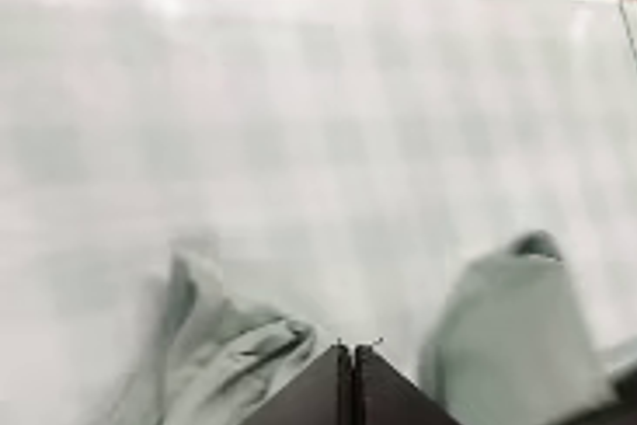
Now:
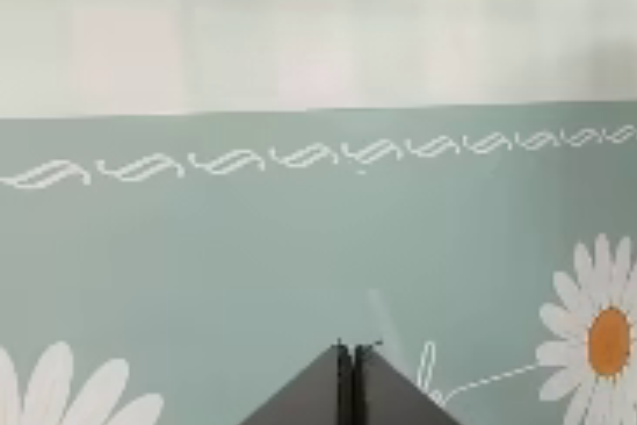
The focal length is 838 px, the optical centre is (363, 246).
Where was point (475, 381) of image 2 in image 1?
out of view
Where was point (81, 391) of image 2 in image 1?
out of view
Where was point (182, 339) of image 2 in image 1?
out of view
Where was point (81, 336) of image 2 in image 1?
out of view
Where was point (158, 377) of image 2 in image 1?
out of view
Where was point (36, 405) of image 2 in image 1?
out of view
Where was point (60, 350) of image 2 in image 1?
out of view
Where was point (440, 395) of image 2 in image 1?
out of view
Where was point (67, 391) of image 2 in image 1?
out of view
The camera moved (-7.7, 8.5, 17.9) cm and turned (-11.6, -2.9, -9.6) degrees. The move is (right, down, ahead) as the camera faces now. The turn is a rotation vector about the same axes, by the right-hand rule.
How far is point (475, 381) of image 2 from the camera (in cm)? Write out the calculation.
Match in image 1: out of view, so can't triangulate
Depth: about 40.0 cm
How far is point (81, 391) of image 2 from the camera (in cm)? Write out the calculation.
Match in image 1: out of view, so can't triangulate
Depth: about 28.8 cm
